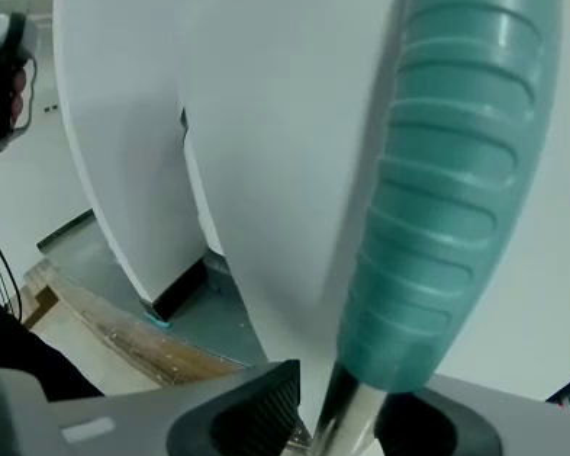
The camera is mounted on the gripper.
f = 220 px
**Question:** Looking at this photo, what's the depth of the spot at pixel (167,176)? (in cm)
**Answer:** 83.0 cm

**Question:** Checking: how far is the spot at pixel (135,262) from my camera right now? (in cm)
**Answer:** 76.5 cm

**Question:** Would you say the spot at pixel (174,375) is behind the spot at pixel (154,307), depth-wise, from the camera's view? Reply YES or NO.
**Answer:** NO

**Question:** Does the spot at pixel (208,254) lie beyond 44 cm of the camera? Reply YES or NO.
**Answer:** YES

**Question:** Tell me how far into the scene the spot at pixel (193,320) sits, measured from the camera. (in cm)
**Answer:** 86.4 cm

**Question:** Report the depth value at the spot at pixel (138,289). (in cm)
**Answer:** 82.8 cm

